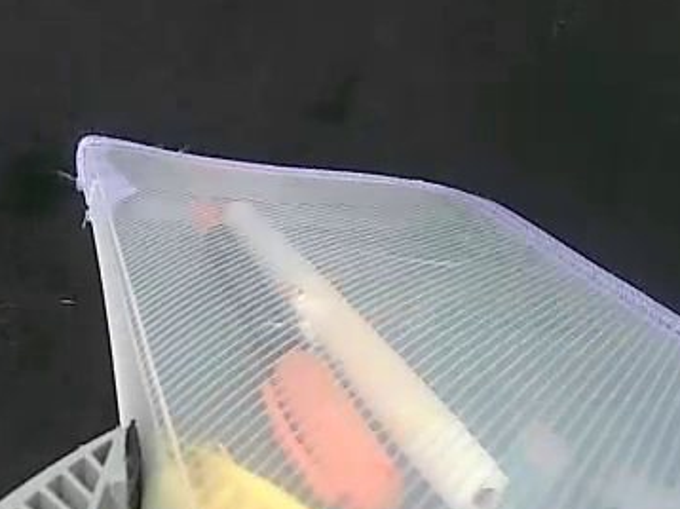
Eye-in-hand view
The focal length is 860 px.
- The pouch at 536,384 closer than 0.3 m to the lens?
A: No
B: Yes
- B
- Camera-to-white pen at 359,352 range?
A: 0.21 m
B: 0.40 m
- A
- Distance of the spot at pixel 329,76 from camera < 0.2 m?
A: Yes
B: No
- B
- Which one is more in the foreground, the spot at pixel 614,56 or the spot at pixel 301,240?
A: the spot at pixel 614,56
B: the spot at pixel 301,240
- B
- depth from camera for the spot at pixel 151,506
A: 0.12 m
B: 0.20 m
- A
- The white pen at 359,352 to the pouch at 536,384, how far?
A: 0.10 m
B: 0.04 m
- B
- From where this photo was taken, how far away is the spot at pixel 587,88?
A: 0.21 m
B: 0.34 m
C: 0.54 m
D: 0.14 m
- B
